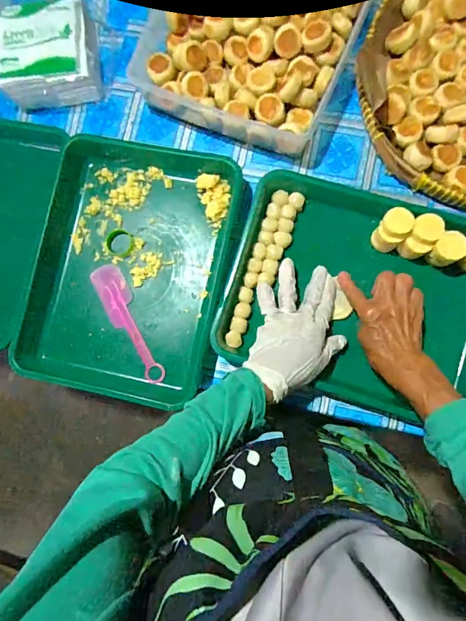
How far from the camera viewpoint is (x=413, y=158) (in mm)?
509

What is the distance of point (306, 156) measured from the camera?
1.803ft

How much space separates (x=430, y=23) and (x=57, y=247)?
62.5cm

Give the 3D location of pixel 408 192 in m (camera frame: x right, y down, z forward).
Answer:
(0.252, -0.170, 0.535)

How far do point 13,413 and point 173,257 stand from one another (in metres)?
1.113

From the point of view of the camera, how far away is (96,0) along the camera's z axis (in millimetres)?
594

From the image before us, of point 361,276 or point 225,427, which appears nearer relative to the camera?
point 225,427

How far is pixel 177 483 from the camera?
1.077 ft

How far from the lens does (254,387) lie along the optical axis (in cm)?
40.5

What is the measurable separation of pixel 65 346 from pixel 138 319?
0.117 meters

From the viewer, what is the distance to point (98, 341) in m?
0.559

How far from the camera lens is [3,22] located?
56.0cm

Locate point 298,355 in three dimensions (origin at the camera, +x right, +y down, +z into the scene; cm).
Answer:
(7.9, 5.4, 44.6)

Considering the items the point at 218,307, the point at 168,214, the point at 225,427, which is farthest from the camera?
the point at 168,214

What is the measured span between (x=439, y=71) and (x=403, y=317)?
36.1cm

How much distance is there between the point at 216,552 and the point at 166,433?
6.57 inches

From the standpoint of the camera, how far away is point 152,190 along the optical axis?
1.845 ft

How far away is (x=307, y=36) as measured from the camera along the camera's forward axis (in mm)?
516

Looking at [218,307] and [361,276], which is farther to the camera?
[361,276]

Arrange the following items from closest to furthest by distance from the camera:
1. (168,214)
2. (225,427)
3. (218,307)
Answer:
1. (225,427)
2. (218,307)
3. (168,214)

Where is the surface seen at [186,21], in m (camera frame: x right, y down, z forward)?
(-0.070, -0.433, 0.554)

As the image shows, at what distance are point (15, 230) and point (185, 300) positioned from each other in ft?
1.538

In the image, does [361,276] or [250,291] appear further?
[361,276]
